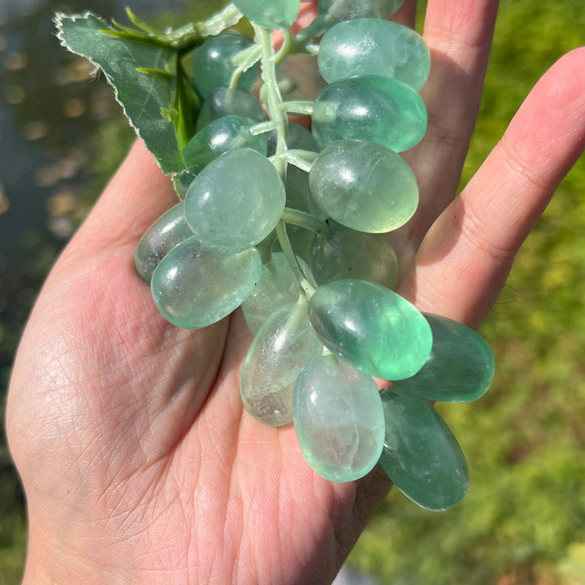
how far away is the point at (478, 23) from the camera in this shot
Round it. Answer: About 24 centimetres
between the artificial green leaf at (136, 80) and the translucent green gemstone at (338, 418) which is further from camera Answer: The artificial green leaf
Let me know the depth of the point at (544, 119). Round it. Answer: About 22 centimetres
Length of the straight line joining the artificial green leaf at (136, 80) and the translucent green gemstone at (338, 418)? Round it. Answer: About 9 centimetres
